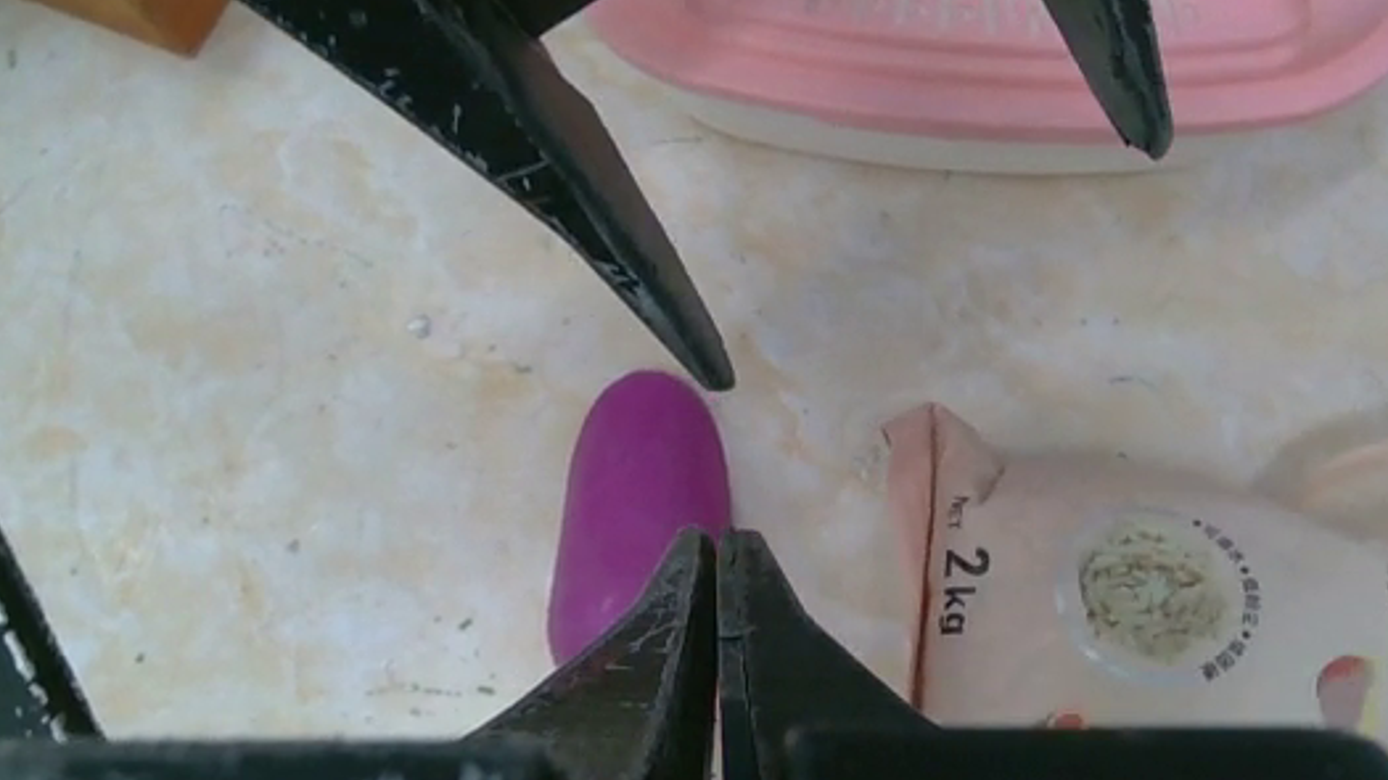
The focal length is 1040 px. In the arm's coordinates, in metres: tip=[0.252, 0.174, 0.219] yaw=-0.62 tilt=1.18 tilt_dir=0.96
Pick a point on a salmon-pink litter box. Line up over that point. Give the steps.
Salmon-pink litter box: pixel (852, 17)
Spot straight below the gripper: (750, 660)
Offset right in the picture ≈ 0.032 m
Offset up in the picture ≈ 0.177 m
Picture right, in the arm's axes = (cos(yaw), sin(yaw)) = (cos(-0.62), sin(-0.62)) = (0.814, -0.581)
Picture up, in the arm's axes = (-sin(yaw), cos(yaw)) = (0.581, 0.814)
Move = offset right × picture right + offset up × picture up = 0.032 × (0.814, -0.581) + 0.177 × (0.581, 0.814) = (0.129, 0.125) m
New position = tip + move = (0.252, 0.174) + (0.129, 0.125) = (0.381, 0.299) m
Length of the move = √(0.129² + 0.125²) = 0.180 m
Lined up already (within 0.02 m)? 0.180 ≥ 0.02, so no
